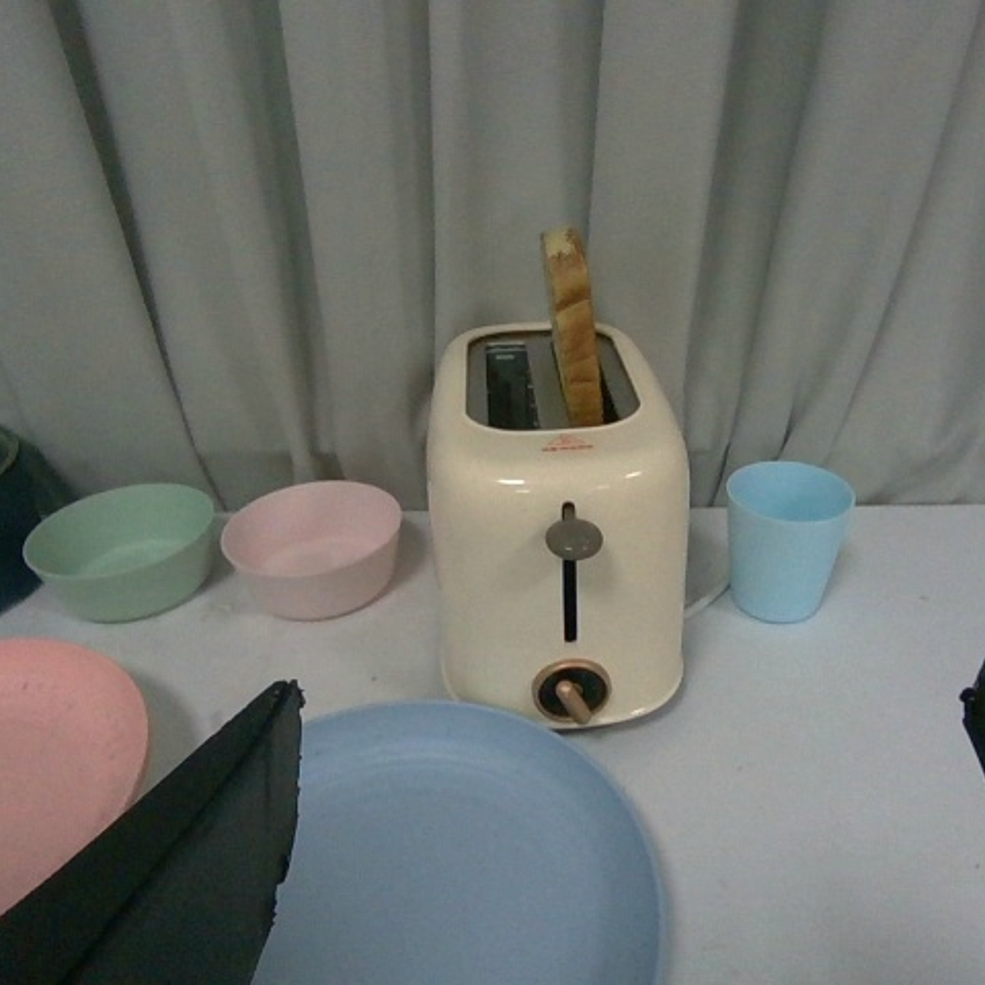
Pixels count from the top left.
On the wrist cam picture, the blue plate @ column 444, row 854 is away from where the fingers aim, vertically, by 26 cm down.
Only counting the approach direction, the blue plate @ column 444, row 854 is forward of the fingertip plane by 17 cm.
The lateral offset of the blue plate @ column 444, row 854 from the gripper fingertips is 5 cm left.
